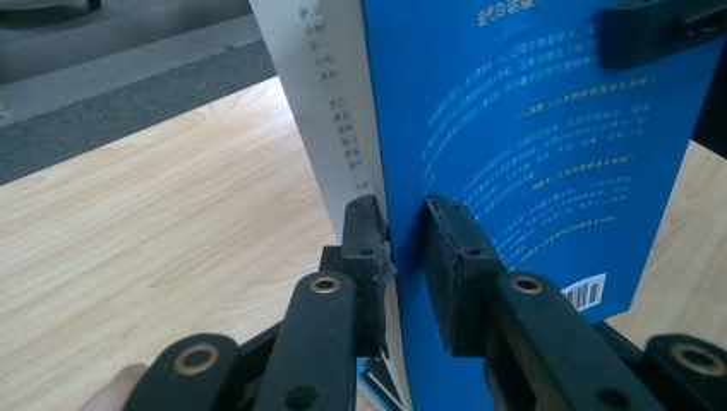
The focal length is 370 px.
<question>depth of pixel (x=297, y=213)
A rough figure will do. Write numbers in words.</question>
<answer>Thirty-eight centimetres.</answer>
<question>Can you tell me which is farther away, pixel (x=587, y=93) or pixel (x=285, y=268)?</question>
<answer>Pixel (x=285, y=268).</answer>
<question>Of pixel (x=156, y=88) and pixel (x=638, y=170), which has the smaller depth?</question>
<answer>Pixel (x=638, y=170).</answer>
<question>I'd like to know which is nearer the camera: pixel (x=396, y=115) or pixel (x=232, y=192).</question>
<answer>Pixel (x=396, y=115).</answer>
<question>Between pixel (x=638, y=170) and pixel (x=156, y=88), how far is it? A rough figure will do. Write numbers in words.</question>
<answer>One hundred forty-six centimetres.</answer>
